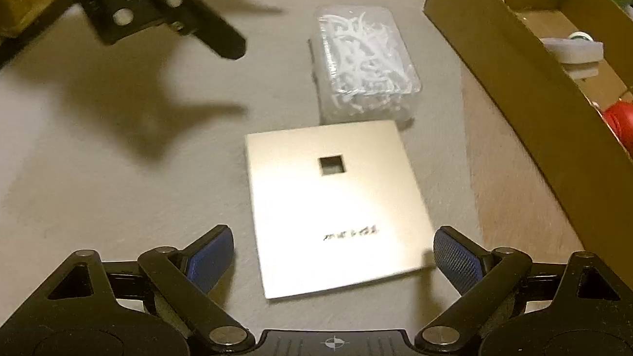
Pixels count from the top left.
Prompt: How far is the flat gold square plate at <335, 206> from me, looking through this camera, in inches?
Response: 6.7in

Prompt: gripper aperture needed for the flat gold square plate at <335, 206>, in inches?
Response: 3.3in

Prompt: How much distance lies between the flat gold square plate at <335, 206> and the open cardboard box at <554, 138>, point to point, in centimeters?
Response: 13.9cm

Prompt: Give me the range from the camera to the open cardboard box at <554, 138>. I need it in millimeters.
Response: 192mm

